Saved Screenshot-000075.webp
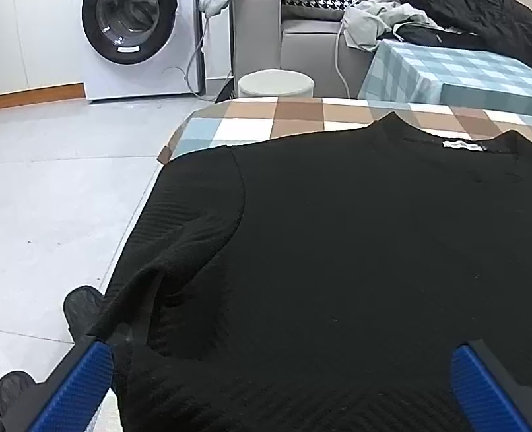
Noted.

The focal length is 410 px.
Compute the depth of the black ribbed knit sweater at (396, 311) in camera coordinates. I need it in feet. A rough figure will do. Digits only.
1
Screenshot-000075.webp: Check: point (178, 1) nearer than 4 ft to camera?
nope
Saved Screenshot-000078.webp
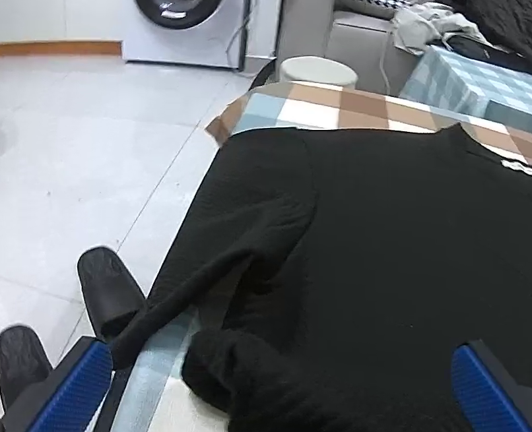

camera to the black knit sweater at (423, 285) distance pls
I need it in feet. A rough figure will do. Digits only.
1
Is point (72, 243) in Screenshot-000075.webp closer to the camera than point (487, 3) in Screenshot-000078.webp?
yep
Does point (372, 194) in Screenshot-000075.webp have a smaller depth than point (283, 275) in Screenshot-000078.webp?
nope
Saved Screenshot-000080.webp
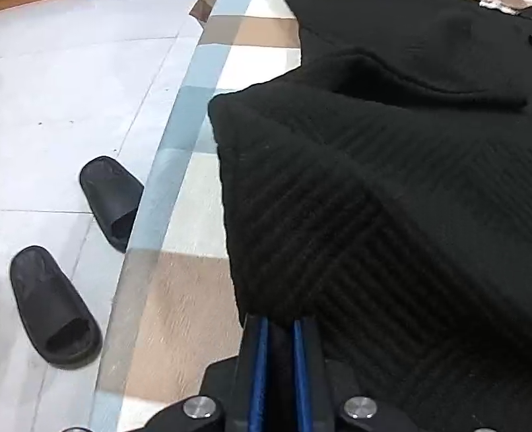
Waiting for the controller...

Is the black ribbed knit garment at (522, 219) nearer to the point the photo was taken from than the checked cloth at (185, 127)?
yep
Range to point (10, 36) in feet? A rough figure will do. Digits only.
6
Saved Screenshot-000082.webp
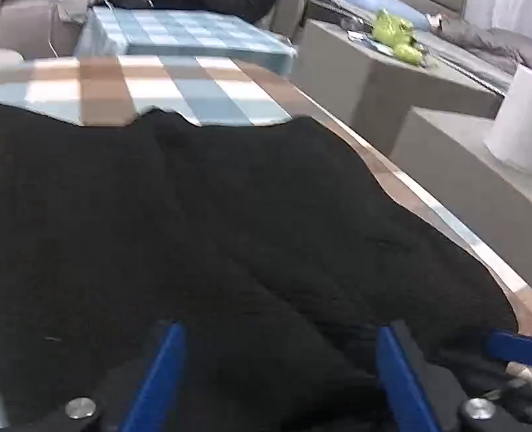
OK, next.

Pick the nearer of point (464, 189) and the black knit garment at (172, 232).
black knit garment at (172, 232)
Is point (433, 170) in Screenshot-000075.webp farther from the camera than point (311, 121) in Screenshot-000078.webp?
nope
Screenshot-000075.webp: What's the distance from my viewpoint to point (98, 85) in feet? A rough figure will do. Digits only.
7
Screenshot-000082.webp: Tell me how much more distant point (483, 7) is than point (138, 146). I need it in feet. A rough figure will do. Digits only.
10
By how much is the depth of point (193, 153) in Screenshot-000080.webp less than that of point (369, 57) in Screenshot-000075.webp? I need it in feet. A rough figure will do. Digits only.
5
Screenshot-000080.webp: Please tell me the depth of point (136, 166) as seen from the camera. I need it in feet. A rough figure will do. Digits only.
3
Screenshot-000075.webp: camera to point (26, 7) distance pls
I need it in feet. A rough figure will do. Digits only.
6
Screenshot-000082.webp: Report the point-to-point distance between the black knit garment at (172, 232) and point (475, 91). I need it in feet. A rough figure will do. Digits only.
4
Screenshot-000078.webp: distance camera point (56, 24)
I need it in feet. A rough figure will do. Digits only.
7
